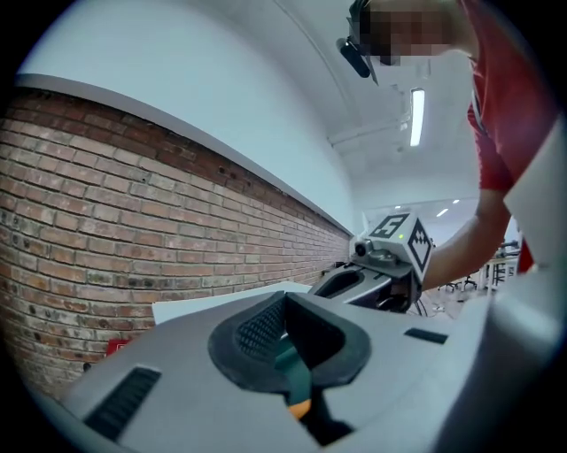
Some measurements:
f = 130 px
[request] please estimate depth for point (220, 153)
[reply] The camera is 619 mm from point (220, 153).
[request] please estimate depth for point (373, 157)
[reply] The camera is 2725 mm from point (373, 157).
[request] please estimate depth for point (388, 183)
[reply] The camera is 2812 mm from point (388, 183).
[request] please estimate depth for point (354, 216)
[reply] The camera is 3260 mm from point (354, 216).
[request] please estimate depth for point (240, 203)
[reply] The camera is 774 mm from point (240, 203).
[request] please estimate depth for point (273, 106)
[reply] The camera is 881 mm from point (273, 106).
